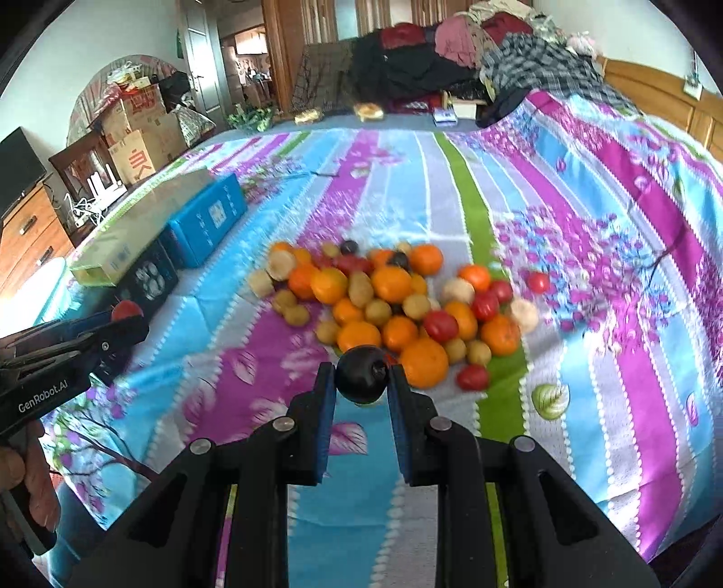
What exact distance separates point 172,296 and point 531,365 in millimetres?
431

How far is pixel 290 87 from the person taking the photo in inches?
60.27

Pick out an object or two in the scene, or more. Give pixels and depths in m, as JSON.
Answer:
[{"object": "dark purple round fruit", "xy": [360, 379], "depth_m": 0.109}, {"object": "blue box", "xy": [206, 224], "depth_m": 0.363}, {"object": "black box", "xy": [151, 276], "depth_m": 0.285}, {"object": "yellowish-green box", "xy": [135, 231], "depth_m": 0.245}]

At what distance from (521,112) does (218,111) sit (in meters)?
2.448

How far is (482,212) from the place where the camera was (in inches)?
16.40

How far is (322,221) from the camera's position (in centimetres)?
42.4

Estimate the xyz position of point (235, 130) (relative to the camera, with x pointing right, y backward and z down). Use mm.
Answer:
(-607, -1058, -823)

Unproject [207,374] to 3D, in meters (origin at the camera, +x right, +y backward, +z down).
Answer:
(-0.156, -0.245, 0.074)

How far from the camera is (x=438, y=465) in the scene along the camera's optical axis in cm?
6.2

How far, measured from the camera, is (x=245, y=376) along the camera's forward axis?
247mm

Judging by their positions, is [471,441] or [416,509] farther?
[416,509]

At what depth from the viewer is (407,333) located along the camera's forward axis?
24.3 centimetres

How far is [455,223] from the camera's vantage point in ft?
1.309

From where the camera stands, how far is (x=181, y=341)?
27.2cm

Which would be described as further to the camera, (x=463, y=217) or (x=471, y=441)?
(x=463, y=217)

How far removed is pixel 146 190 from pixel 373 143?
2.511 ft

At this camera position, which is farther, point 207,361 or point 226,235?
point 226,235

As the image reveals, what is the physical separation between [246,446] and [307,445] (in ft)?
0.055
